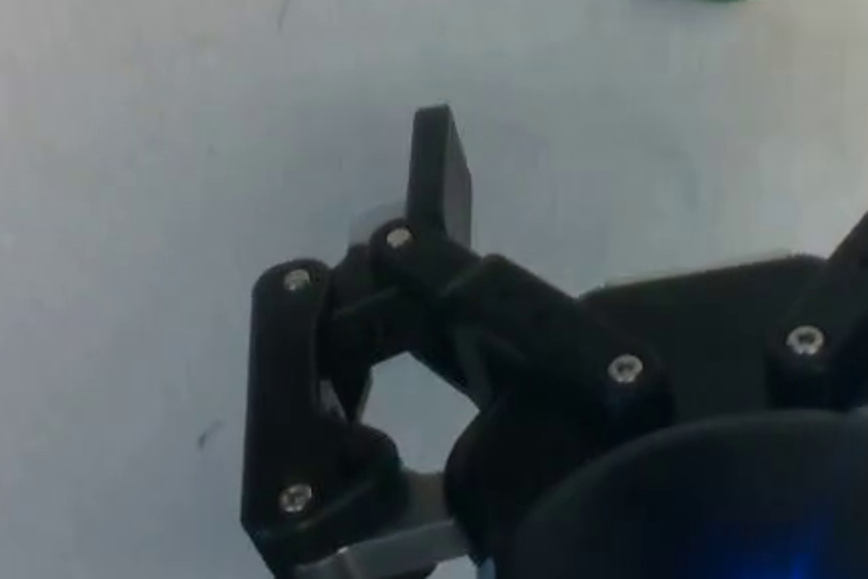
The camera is 331 millimetres above the tabletop.
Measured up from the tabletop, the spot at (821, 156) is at 0 millimetres.
